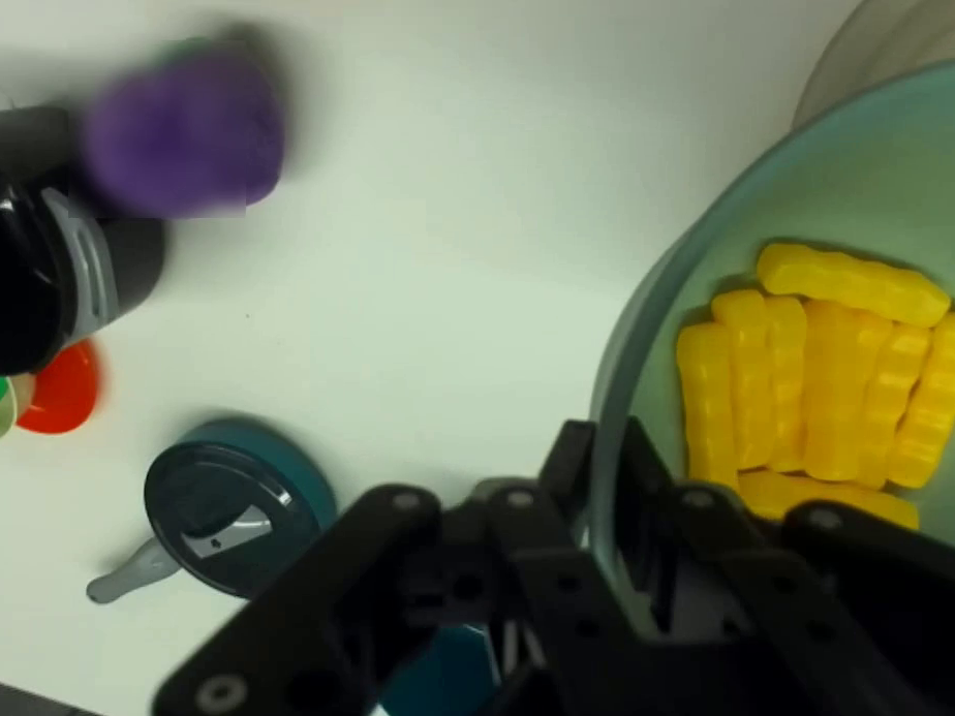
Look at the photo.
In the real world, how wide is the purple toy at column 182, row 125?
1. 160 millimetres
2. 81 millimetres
2
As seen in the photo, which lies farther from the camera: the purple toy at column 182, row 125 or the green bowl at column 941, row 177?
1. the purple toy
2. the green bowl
1
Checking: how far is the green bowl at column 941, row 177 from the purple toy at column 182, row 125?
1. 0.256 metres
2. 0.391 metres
1
